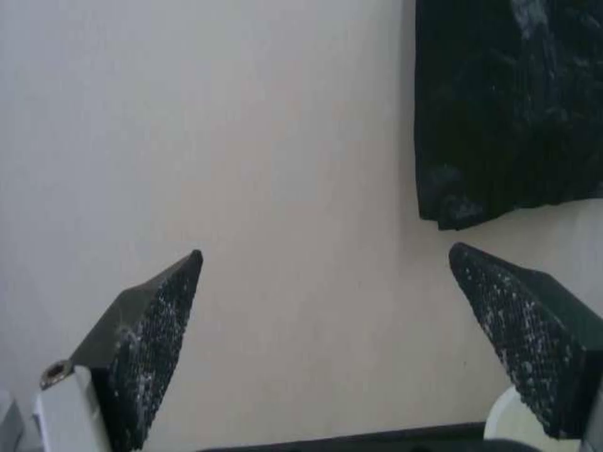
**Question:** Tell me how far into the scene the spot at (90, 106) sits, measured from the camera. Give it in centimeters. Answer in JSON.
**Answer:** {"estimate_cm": 48.4}

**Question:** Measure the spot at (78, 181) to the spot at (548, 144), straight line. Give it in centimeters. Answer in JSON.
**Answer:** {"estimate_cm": 74.3}

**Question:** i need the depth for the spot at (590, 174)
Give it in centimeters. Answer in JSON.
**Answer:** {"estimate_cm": 44.5}

